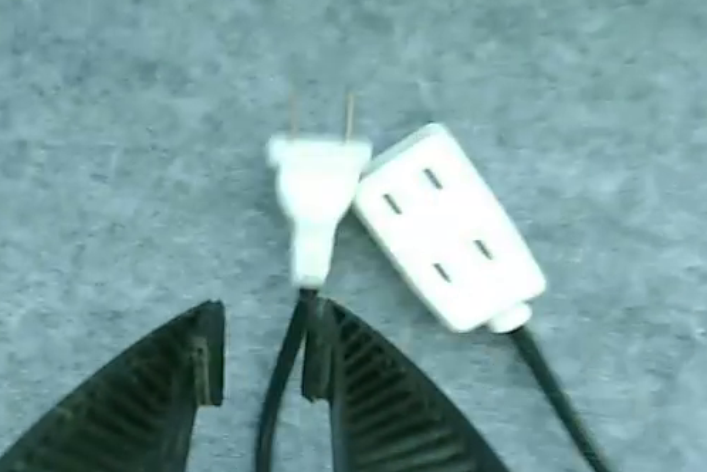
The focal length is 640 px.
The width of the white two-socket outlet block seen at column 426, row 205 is 3.2cm.
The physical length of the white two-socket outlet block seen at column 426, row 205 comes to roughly 6.0cm.
